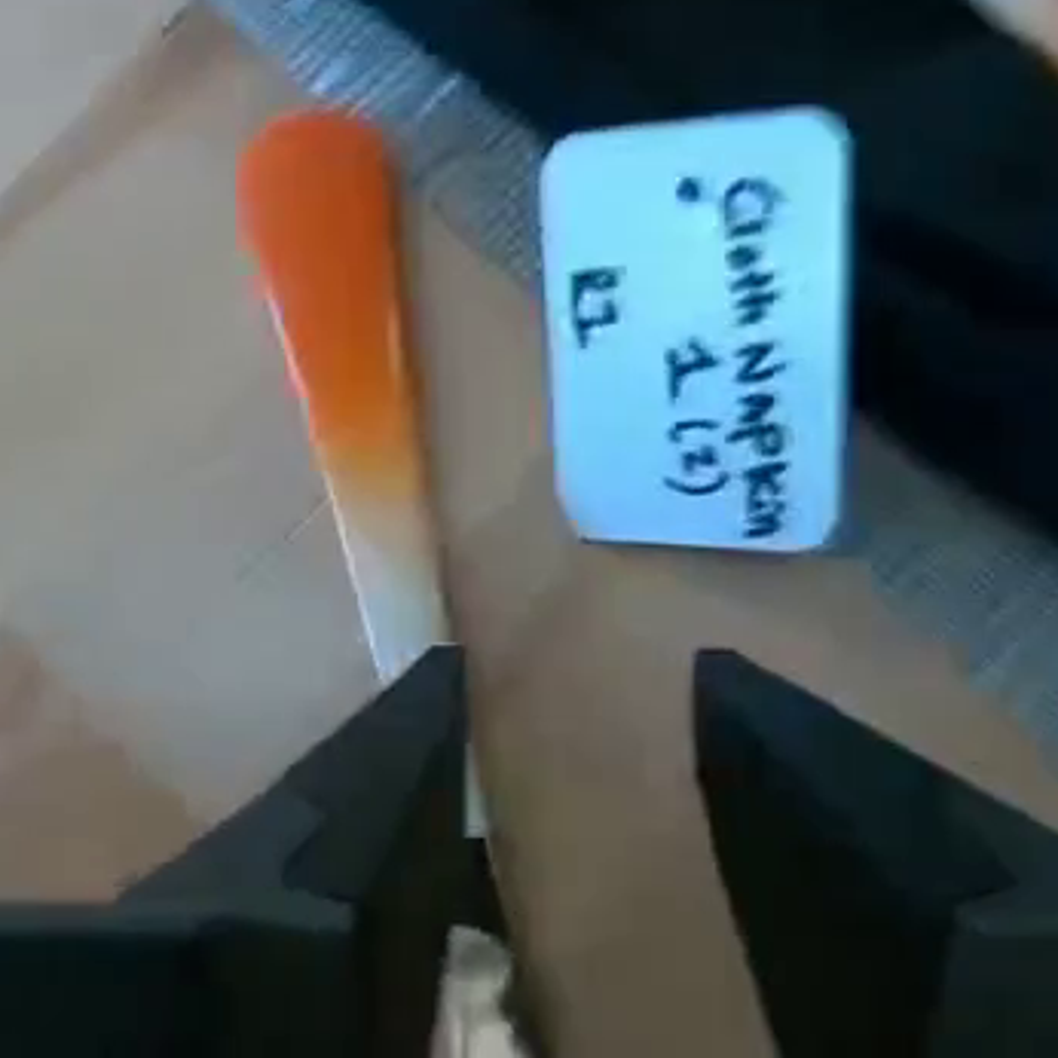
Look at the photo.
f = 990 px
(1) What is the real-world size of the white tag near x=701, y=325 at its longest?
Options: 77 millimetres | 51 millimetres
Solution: 51 millimetres
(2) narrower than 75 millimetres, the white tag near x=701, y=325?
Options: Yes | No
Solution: Yes
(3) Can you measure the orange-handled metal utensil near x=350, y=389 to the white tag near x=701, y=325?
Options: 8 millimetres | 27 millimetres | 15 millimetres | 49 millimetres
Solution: 49 millimetres
